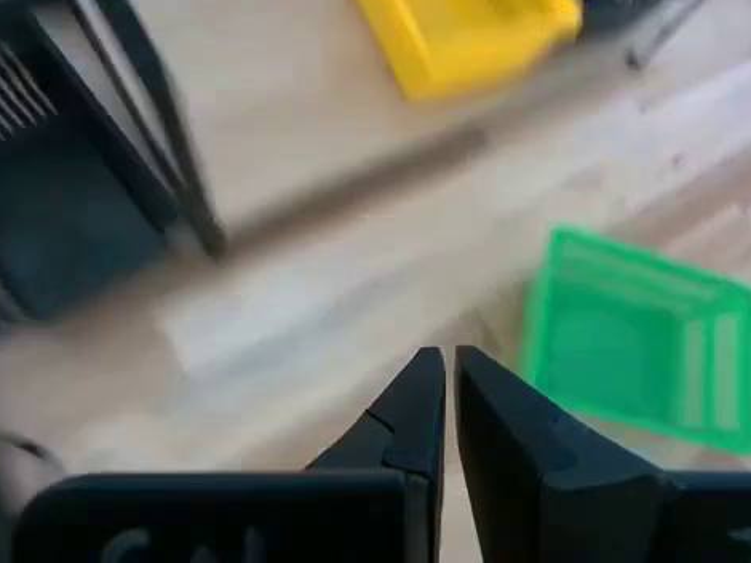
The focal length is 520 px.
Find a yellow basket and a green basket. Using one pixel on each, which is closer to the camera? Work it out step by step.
Yellow basket: at (484, 48), depth ≈ 30.0 cm
Green basket: at (641, 339), depth ≈ 38.3 cm
Depths: 30.0 < 38.3
Answer: yellow basket
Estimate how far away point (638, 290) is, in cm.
37.6
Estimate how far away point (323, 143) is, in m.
0.352
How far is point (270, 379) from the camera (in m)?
0.323
